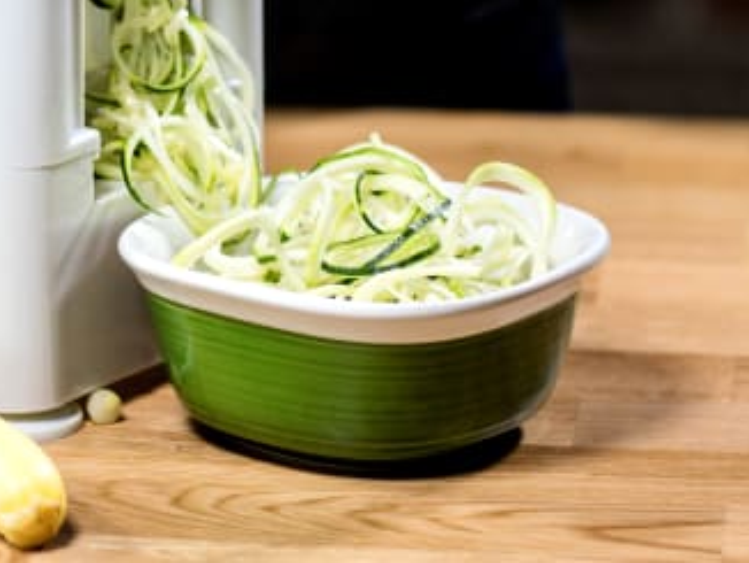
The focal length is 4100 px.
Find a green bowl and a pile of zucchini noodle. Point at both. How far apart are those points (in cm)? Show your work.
Green bowl: at (359, 357), depth ~ 120.7 cm
Pile of zucchini noodle: at (219, 132), depth ~ 129.4 cm
Difference across the image ~ 7.4 cm
Depth difference = 129.4 - 120.7 = 8.7 cm
Total distance = sqrt(difference across the image**2 + depth difference**2) = sqrt(7.4**2 + 8.7**2) = 11.4 cm
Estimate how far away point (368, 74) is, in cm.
169.5
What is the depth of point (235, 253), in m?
1.265
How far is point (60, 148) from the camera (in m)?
1.255
